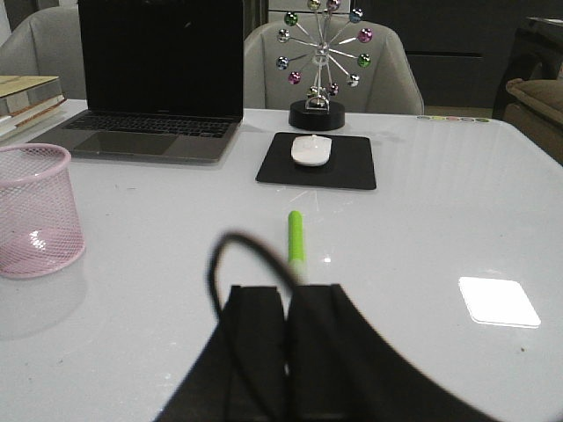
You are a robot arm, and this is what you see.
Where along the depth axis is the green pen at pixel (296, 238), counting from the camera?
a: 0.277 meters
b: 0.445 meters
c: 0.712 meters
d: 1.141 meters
b: 0.445 meters
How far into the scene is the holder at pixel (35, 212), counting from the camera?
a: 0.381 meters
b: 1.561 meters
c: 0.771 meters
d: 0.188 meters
a: 0.381 meters
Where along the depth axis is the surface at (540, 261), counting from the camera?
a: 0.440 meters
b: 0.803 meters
a: 0.440 meters
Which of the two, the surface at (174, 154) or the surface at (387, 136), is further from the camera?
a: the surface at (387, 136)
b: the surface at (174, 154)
a: the surface at (387, 136)
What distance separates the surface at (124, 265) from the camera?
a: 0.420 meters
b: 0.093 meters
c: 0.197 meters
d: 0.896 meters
a: 0.420 meters
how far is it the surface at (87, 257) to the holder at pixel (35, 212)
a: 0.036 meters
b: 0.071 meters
b: 0.071 meters
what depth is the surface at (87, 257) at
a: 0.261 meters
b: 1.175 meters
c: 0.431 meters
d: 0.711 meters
c: 0.431 meters
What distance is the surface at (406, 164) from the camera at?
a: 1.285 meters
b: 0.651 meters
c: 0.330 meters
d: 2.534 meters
b: 0.651 meters
